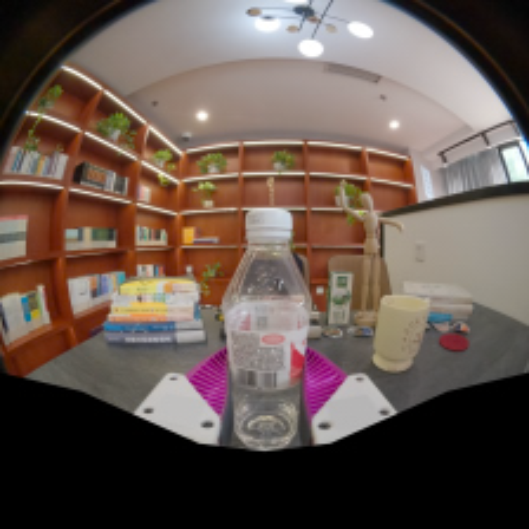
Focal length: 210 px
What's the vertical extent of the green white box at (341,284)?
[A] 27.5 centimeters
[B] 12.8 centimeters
[B]
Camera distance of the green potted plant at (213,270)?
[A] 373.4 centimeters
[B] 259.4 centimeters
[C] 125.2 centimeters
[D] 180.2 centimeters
[B]
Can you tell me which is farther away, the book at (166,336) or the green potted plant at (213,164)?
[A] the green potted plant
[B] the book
[A]
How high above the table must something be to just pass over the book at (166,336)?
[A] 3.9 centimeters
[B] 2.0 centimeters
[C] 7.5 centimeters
[B]
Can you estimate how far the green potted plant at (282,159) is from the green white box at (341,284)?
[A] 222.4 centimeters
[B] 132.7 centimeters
[A]
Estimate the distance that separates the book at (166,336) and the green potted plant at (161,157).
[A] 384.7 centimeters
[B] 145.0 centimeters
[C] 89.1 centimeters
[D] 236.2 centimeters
[D]
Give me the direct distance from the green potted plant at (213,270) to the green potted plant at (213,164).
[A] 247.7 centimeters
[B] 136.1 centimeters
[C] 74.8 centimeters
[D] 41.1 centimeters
[B]
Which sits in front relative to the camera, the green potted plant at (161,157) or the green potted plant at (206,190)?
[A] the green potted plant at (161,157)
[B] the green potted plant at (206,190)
[A]
